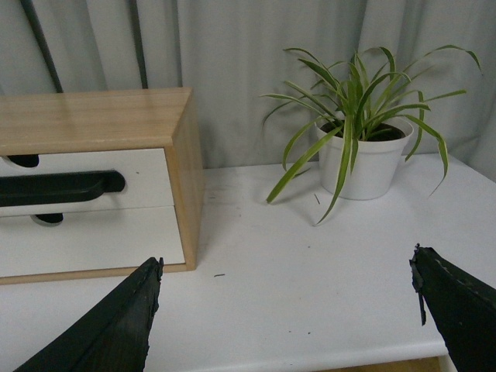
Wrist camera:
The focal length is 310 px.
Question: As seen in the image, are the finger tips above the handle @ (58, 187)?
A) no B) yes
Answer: A

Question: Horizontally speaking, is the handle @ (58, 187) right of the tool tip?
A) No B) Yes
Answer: A

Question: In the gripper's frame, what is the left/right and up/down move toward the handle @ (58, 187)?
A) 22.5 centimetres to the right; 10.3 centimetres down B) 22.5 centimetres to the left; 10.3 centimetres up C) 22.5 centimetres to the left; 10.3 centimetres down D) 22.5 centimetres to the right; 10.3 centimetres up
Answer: C

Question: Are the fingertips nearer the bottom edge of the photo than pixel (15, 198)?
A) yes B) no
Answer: A

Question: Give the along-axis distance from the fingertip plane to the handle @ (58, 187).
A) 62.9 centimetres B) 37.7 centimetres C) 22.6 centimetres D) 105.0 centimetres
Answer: C

